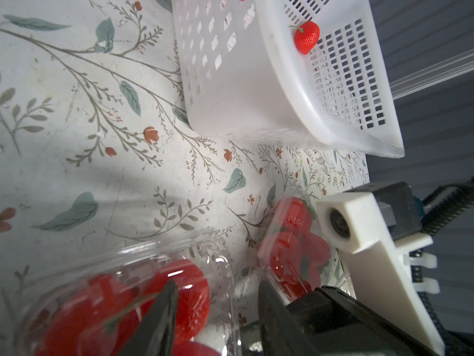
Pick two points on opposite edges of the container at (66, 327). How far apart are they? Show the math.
Physical span ≈ 13.2 cm
Edge pixels: (23, 294), (233, 293)
Span in the image = √((233 - 23)² + (294 - 293)²) = 210 px
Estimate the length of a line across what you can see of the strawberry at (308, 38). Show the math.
Physical span ≈ 3.8 cm
Edge pixels: (297, 29), (315, 44)
Span in the image = √((315 - 297)² + (44 - 29)²) = 23 px
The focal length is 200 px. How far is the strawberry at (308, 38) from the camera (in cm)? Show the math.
Depth = focal length · physical span / span in the image = 200 · 3.8 / 23 = 33.0 cm
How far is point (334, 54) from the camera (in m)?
0.34
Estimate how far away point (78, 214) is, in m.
0.11
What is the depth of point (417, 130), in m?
0.57
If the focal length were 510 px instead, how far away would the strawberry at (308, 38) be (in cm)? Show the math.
Depth = focal length · physical span / span in the image = 510 · 3.8 / 23 = 84.3 cm
